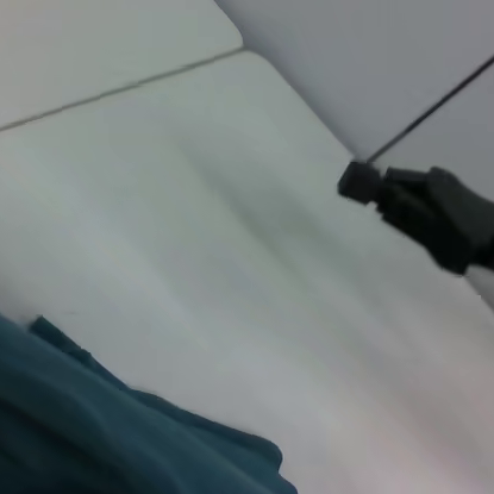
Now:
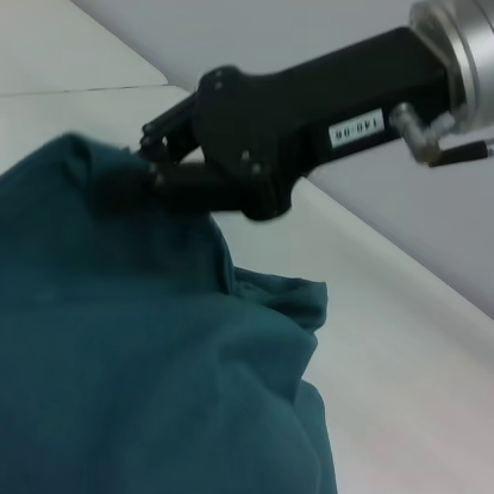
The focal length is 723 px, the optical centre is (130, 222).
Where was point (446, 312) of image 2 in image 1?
[462, 336]
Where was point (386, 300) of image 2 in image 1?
[400, 331]
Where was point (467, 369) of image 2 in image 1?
[460, 410]
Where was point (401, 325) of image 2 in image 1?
[407, 362]
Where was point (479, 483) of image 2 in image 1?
out of view
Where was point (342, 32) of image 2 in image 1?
[425, 32]
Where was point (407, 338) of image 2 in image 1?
[409, 379]
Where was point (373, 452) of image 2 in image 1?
out of view
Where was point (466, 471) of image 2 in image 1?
out of view
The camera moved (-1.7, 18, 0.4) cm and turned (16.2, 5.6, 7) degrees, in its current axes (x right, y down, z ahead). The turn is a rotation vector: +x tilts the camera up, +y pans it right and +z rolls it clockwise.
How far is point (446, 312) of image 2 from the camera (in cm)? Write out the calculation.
In image 1: (462, 336)
Lens distortion: small
Corrected for the turn = (462, 336) rotated by (-16.2, -5.6, -7) degrees = (427, 511)
Disparity in y = 511 - 312 = 199 px
Pixels from centre = 511 - 222 = 289 px
Depth = (focal length * move down - pixels from centre * move ahead) / disparity = (723 * 18 - 289 * 0.4) / 199 = (13014 - 115.6) / 199 = 12898.4 / 199 = 64.8 cm
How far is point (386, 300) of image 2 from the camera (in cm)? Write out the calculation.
In image 1: (400, 331)
Lens distortion: small
Corrected for the turn = (400, 331) rotated by (-16.2, -5.6, -7) degrees = (364, 515)
Disparity in y = 515 - 300 = 215 px
Pixels from centre = 515 - 222 = 293 px
Depth = (focal length * move down - pixels from centre * move ahead) / disparity = (723 * 18 - 293 * 0.4) / 215 = (13014 - 117.2) / 215 = 12896.8 / 215 = 60.0 cm
